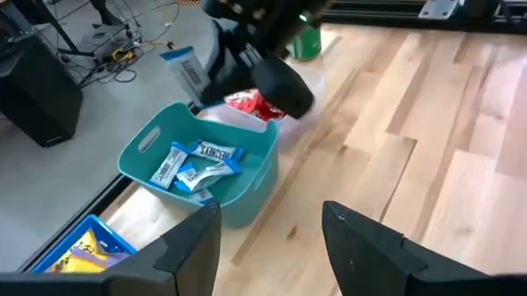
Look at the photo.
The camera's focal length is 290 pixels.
The displacement from the fingertips to the blue bin located at (x=114, y=244) in the end-effector frame is 17.3cm left, 16.0cm down and 20.0cm forward.
The Euclidean distance from the gripper fingertips to the teal bin located at (x=182, y=128) is 37.8cm.
Ignoring sideways offset, the blue-white packet located at (x=191, y=183) is ahead of the fingertips along the tool axis by 26.0cm.
Compared with the fingertips, the blue-white packet located at (x=191, y=183) sits off to the side by 8.5cm left.
